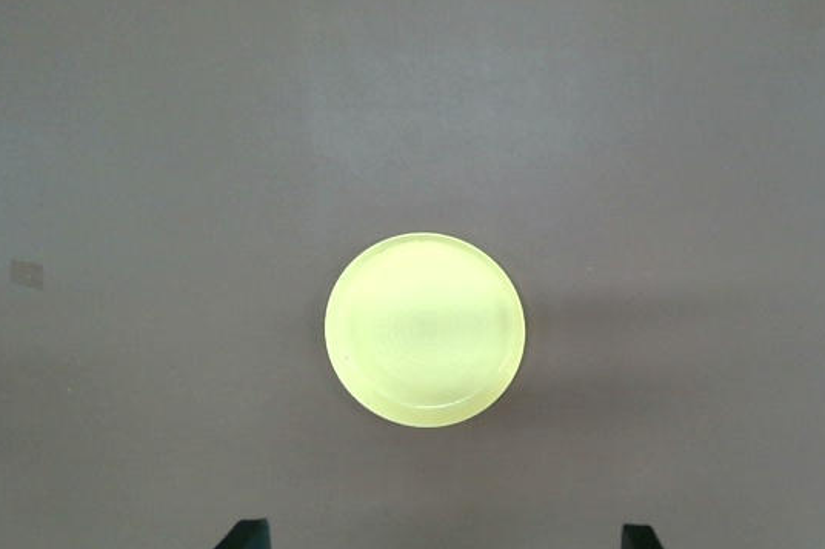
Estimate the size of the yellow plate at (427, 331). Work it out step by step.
True span ≈ 18.9 cm
Opposite edges: (323, 329), (525, 329)
Apparent span = 525 - 323 = 202 px
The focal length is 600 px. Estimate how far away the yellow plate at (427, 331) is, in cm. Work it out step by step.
Distance from the camera = focal length · true span / apparent span = 600 · 18.9 / 202 = 56.1 cm
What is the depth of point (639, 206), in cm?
54.7
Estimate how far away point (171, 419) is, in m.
0.59
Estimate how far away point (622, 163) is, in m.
0.54
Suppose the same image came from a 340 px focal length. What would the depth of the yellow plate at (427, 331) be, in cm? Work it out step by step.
Distance from the camera = focal length · true span / apparent span = 340 · 18.9 / 202 = 31.8 cm
